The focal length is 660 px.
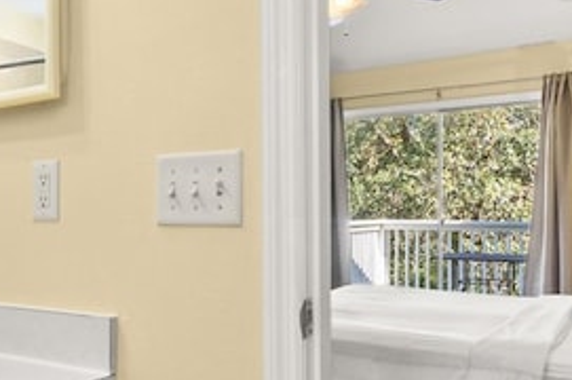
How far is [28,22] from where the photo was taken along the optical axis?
1239 millimetres

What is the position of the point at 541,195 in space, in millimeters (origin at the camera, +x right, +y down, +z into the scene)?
(1884, 58, 5458)

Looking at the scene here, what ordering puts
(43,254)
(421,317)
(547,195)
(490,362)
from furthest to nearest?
(547,195) → (421,317) → (490,362) → (43,254)

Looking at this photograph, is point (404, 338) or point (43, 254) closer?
point (43, 254)

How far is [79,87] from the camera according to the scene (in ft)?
3.95

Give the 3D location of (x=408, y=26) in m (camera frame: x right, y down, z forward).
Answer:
(0.84, -1.17, 5.10)

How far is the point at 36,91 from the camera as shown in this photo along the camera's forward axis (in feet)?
3.96

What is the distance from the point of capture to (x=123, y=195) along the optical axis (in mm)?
1144

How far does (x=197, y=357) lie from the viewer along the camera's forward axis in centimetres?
107

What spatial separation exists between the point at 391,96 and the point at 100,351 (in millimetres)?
5173

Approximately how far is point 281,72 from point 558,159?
15.7 feet

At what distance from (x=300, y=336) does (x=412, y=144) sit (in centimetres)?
538

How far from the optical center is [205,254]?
3.50 feet

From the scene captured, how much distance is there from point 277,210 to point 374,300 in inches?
104

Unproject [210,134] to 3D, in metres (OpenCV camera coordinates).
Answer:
(-0.13, -0.09, 1.07)

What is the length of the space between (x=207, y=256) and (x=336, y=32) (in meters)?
4.38

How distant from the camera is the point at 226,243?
105 centimetres

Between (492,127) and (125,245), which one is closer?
(125,245)

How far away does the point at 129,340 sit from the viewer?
1.13 meters

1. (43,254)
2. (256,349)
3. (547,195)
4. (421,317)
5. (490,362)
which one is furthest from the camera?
(547,195)

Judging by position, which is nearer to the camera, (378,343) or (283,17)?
(283,17)

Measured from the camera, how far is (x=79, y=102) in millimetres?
1204

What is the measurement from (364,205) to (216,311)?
542 cm
